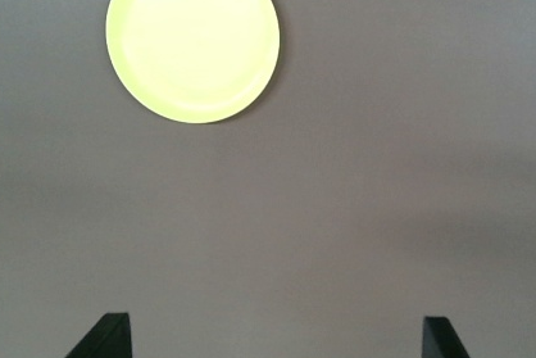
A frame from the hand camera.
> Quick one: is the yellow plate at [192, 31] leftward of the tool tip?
Yes
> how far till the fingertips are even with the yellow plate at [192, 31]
I'd say 395 millimetres.
